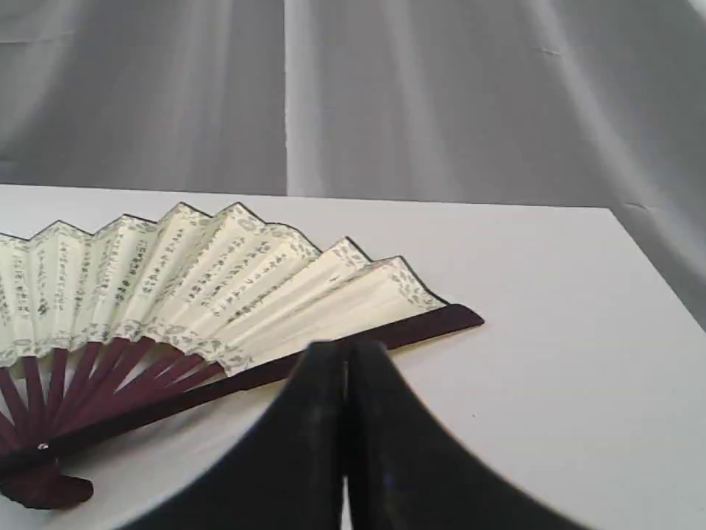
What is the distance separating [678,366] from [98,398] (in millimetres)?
375

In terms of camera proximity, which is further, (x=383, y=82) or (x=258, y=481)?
(x=383, y=82)

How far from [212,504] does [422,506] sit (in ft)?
0.067

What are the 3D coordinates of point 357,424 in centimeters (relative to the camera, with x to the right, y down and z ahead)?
(0.1, 2.2, 9.3)

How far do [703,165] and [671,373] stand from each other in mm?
1127

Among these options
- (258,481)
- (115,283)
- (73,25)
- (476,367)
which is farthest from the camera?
(73,25)

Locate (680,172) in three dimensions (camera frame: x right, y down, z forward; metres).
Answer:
(0.692, -0.196, 1.425)

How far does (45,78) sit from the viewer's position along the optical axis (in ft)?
4.522

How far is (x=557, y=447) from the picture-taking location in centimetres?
39.7

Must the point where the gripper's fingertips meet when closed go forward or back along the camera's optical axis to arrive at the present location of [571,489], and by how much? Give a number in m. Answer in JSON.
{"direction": "forward", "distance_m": 0.248}

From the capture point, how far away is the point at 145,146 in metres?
1.434

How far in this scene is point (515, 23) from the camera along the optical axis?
1288 mm

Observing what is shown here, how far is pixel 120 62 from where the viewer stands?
1.350 m

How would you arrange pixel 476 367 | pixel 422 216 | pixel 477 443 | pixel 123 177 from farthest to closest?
pixel 123 177 → pixel 422 216 → pixel 476 367 → pixel 477 443

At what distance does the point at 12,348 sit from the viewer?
45.0 centimetres

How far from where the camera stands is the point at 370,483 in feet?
0.243

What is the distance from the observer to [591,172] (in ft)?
4.684

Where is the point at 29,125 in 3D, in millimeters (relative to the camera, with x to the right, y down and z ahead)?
(-699, -301, 1430)

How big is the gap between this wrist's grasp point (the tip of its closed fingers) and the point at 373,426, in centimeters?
3.7

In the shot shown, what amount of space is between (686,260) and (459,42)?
72.3 centimetres

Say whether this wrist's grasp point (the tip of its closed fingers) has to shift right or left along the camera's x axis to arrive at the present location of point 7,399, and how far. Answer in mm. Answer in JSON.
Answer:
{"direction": "left", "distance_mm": 205}

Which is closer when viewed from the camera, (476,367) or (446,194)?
(476,367)

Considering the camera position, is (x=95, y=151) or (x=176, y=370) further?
(x=95, y=151)

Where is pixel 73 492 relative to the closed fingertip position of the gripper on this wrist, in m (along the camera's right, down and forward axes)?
(-0.141, 0.093, 0.226)

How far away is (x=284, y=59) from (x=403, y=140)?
297 mm

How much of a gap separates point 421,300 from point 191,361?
188 millimetres

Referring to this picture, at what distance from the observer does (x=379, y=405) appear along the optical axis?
3.61 inches
